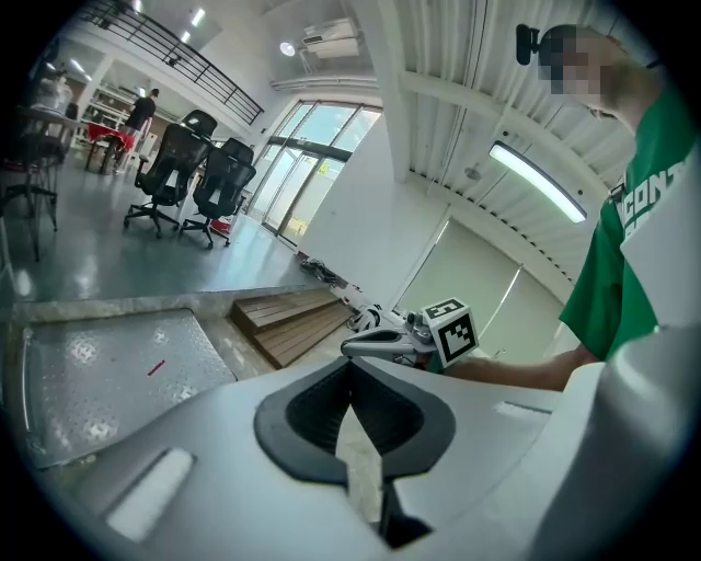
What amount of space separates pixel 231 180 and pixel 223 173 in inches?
4.04

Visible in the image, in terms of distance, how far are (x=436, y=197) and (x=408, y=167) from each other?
2.474ft

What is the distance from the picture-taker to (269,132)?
407.6 centimetres

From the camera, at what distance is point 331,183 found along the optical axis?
362.6 centimetres

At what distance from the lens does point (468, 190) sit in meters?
2.178

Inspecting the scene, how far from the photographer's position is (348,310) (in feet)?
9.418

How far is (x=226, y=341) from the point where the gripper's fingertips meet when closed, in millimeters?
1409

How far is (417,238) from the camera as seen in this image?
9.182 ft

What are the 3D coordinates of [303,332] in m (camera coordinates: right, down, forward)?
(-0.460, 0.549, 1.614)

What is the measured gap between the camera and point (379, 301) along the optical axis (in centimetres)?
302.4

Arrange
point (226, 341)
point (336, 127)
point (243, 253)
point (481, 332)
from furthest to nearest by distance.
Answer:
point (336, 127), point (481, 332), point (243, 253), point (226, 341)

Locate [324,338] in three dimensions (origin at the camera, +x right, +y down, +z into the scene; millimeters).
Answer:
(-282, 689, 1850)

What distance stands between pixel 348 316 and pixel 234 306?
1.745 meters

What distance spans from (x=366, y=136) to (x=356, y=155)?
549mm

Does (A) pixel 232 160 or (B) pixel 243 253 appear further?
(B) pixel 243 253

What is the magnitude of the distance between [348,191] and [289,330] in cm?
287.5

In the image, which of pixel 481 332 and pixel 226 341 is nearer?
pixel 226 341

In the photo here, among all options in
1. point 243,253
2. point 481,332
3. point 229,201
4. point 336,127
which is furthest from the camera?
point 336,127

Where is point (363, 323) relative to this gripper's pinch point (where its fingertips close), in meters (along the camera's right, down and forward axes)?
(0.197, 0.609, 2.269)

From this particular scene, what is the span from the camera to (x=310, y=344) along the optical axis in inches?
58.83

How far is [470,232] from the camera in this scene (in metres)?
2.620

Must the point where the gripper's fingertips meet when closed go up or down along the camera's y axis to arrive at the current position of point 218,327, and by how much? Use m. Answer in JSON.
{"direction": "down", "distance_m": 0.342}

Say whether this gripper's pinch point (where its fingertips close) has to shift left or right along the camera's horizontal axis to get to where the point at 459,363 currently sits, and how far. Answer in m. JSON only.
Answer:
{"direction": "right", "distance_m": 0.169}

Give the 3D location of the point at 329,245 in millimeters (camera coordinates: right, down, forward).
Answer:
(-402, -661, 3289)

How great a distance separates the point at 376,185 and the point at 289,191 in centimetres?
244.7

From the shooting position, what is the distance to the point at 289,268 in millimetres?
2508

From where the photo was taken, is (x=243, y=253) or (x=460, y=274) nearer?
(x=243, y=253)
